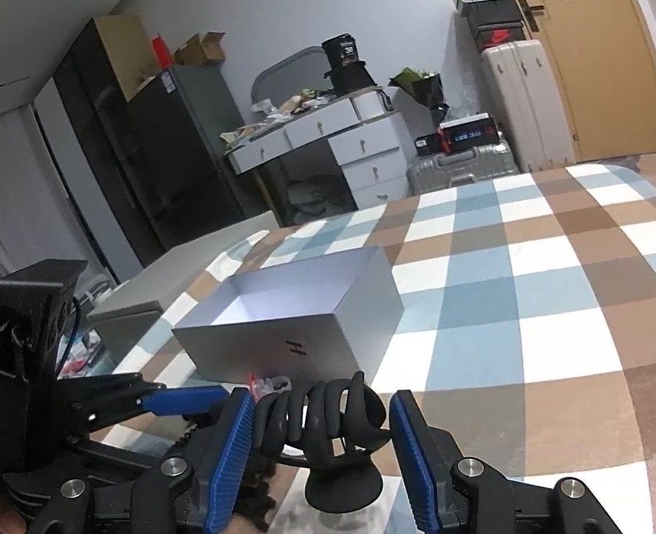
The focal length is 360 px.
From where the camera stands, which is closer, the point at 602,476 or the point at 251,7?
the point at 602,476

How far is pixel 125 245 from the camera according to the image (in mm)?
2752

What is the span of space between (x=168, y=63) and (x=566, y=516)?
9.095 feet

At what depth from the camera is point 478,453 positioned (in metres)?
0.150

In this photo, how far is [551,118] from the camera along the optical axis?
1.257 metres

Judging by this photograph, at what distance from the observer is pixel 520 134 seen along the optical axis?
52.94 inches

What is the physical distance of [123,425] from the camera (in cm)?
30.3

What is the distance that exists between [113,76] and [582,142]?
3.117 meters

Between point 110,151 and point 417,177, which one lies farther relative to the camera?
point 110,151

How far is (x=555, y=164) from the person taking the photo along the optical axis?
1.330 meters

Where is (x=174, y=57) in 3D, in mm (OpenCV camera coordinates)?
(-1077, -1538, 2067)

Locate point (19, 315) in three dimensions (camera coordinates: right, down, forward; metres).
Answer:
(-0.119, 0.015, 0.098)

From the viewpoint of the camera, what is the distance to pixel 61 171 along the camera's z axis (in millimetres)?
2563

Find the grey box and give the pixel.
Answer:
(304, 310)

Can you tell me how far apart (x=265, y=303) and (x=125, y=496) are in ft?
1.025

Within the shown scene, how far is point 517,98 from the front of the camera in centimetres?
127.4

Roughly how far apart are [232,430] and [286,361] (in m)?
0.168

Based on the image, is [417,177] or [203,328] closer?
[203,328]
